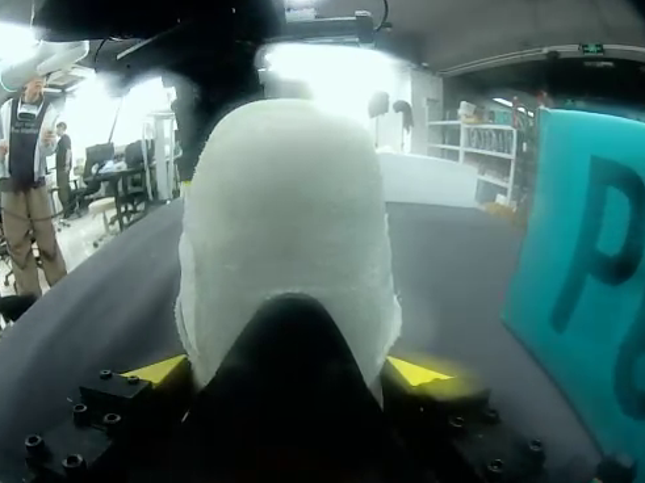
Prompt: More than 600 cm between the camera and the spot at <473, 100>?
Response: no

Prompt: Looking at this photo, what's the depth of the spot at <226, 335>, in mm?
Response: about 76 mm

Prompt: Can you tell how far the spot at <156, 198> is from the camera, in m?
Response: about 1.983 m

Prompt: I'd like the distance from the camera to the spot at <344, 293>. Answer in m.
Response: about 0.079 m

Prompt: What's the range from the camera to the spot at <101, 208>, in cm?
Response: about 207.6 cm

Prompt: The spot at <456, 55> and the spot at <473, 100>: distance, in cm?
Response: about 99.8 cm

